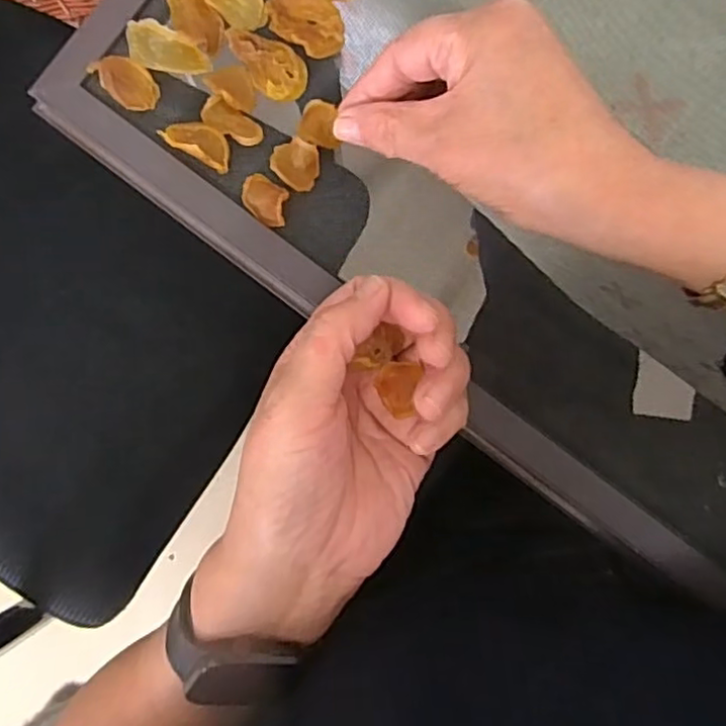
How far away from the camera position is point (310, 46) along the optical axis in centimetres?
28.5

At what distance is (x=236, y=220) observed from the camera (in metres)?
0.28

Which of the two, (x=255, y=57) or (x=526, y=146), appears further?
(x=255, y=57)

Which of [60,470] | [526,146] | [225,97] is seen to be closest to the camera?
[526,146]

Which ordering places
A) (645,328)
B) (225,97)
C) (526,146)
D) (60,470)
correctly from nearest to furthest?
(526,146) < (225,97) < (645,328) < (60,470)

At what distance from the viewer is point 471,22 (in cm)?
22.2

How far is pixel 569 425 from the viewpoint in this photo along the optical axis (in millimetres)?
652

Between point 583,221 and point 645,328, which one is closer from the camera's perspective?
point 583,221

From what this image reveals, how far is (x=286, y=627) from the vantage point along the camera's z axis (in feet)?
0.85

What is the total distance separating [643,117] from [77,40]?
0.27m

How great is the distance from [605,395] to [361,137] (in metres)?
0.44

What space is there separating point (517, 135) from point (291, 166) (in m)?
0.11

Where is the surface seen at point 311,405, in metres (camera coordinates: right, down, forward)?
(-0.018, 0.014, 0.225)

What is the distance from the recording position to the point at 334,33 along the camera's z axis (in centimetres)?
28.5

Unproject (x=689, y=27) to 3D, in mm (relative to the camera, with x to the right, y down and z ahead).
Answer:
(159, -164, 306)

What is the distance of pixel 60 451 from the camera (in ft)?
1.91

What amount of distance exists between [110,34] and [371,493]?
235 mm

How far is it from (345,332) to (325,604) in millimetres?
105

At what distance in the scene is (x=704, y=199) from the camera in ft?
0.71

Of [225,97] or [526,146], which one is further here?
[225,97]

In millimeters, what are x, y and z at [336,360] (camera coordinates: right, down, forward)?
(-10, -2, 227)

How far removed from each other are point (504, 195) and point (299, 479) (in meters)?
0.12

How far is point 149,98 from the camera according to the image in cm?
27.9
